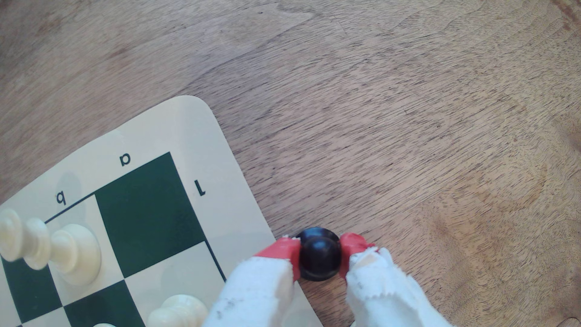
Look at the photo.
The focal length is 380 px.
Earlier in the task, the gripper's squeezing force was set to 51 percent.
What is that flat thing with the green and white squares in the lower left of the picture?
It is a chessboard.
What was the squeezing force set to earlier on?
51 percent
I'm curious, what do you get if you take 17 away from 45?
28
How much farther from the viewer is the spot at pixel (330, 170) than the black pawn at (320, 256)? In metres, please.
0.029
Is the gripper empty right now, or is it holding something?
It is holding a small, round-topped black object.
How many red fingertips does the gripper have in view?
There are two red fingertips.
